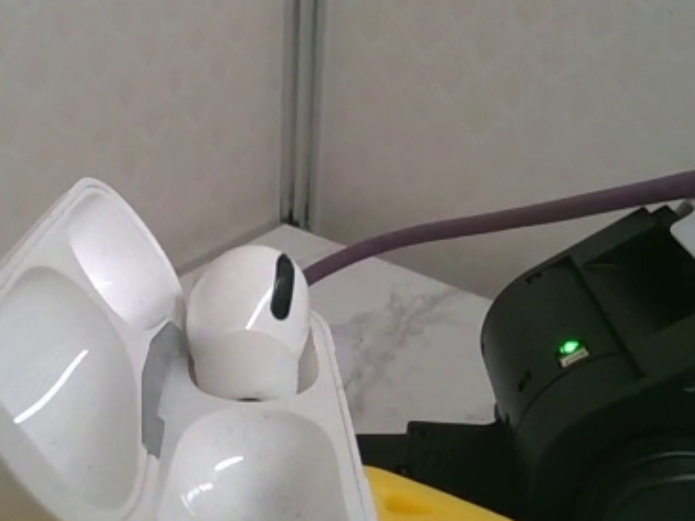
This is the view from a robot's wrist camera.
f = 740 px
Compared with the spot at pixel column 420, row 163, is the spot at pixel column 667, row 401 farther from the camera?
No
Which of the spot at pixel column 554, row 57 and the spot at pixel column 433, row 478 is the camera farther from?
spot at pixel column 554, row 57
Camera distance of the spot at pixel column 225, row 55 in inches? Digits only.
30.6
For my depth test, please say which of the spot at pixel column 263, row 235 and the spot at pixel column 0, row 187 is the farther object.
spot at pixel column 263, row 235
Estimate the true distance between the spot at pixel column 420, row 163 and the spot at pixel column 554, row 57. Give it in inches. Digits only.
7.3
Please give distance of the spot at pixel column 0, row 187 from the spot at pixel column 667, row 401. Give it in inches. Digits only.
22.0
